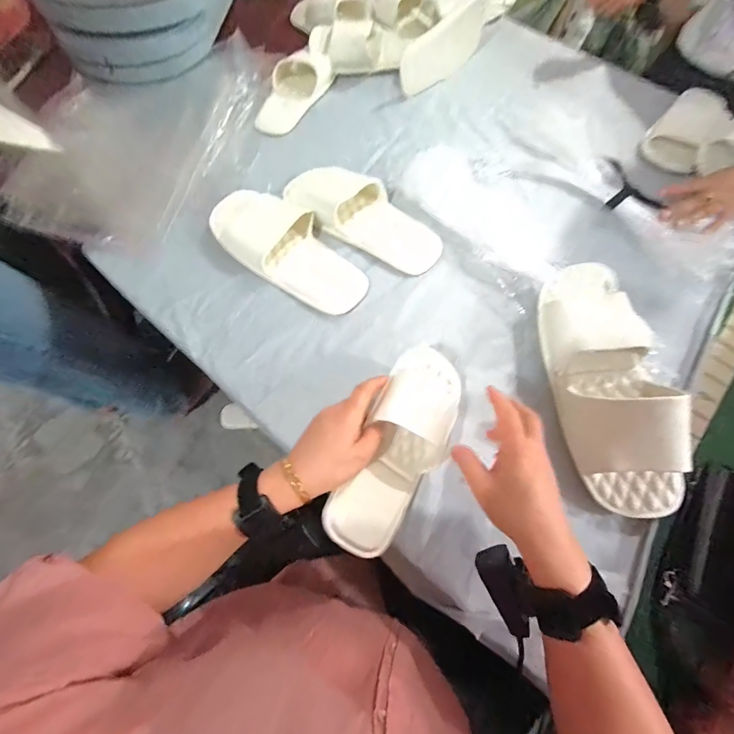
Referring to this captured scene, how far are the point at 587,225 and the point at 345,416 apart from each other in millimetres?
528

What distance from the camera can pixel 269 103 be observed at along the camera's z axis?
67.2 centimetres

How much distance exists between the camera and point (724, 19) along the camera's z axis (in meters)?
0.650

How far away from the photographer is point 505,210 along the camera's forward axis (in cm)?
58.4

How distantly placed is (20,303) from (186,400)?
47.7 cm

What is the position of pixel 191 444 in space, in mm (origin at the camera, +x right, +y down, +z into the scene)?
(-530, 233, 1094)

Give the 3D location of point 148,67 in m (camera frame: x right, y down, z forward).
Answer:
(-0.414, -0.566, 0.687)

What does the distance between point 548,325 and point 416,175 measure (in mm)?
309

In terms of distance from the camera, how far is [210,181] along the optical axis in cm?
59.0

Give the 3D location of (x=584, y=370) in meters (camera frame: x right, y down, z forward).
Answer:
(0.265, 0.005, 0.442)

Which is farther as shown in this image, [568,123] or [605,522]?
[568,123]

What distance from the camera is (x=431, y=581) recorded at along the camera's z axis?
16.18 inches

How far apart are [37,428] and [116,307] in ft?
2.248

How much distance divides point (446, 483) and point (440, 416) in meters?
0.088

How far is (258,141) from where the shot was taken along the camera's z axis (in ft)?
2.109

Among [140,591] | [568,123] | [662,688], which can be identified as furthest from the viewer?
[568,123]

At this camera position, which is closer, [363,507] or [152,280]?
[363,507]

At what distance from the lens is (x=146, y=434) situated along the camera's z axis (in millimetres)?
1092

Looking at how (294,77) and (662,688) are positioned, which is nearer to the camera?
(662,688)

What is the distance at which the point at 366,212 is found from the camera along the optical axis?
579 millimetres

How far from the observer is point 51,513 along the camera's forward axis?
3.517 ft

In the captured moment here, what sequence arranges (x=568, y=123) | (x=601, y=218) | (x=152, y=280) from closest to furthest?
(x=152, y=280) < (x=601, y=218) < (x=568, y=123)

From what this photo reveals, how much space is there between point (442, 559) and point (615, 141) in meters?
0.749
